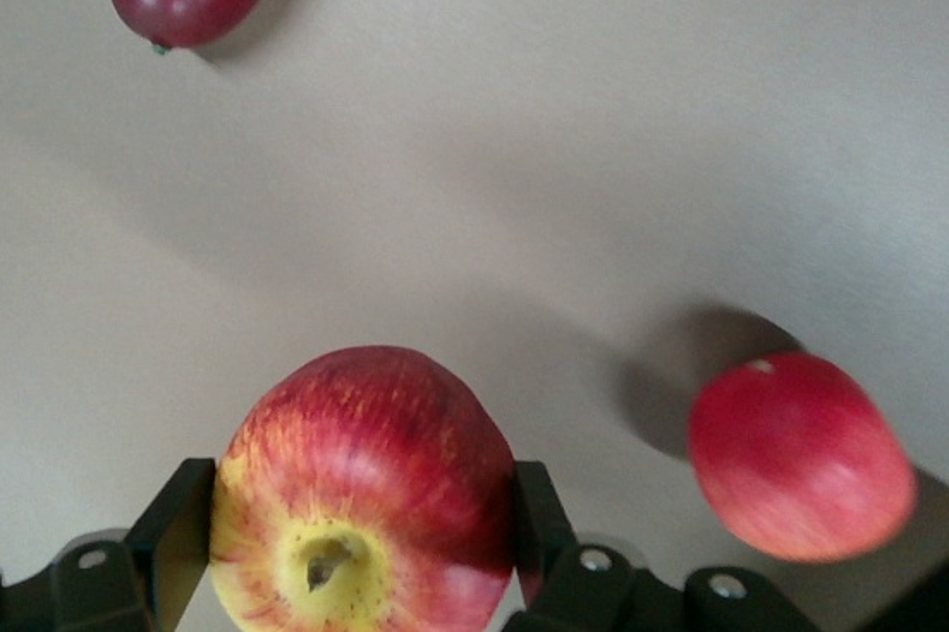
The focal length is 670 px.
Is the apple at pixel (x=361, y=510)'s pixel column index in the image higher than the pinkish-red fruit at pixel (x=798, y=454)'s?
No
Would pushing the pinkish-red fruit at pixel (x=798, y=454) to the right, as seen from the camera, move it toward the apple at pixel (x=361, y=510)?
No
